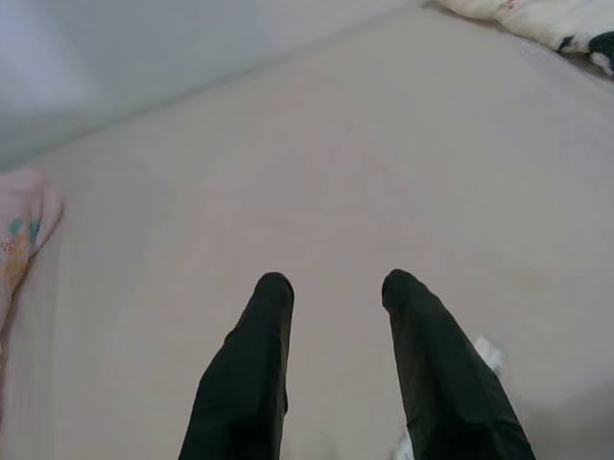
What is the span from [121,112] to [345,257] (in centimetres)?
69.9

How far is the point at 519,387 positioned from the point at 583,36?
56.4cm

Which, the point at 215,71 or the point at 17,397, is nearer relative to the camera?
the point at 17,397

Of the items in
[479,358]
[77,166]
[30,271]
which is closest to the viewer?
[479,358]

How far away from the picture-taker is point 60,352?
512mm

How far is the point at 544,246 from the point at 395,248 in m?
0.164

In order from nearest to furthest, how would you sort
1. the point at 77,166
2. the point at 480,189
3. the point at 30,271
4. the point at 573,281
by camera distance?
the point at 573,281, the point at 480,189, the point at 30,271, the point at 77,166

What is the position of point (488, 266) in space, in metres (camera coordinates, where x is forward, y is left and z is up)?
(0.436, -0.201, -0.042)

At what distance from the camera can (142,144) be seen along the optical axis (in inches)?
31.97

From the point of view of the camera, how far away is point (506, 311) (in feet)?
1.313

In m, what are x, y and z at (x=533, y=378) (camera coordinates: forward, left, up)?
(0.358, -0.208, -0.137)

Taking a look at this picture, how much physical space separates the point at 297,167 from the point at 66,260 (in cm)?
39.9

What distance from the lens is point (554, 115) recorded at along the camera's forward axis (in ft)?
1.856

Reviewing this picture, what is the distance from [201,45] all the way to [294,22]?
0.212 meters

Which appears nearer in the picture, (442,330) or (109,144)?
(442,330)

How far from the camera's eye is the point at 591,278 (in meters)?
0.402

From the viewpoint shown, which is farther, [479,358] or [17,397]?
[17,397]

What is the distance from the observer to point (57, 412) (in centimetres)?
45.8

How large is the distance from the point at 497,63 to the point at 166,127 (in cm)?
65.5

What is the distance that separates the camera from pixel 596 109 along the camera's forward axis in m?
0.553

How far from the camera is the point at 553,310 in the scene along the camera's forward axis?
391 mm

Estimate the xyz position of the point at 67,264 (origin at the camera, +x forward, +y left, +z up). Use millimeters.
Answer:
(616, 382, -56)

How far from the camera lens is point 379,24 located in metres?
0.900
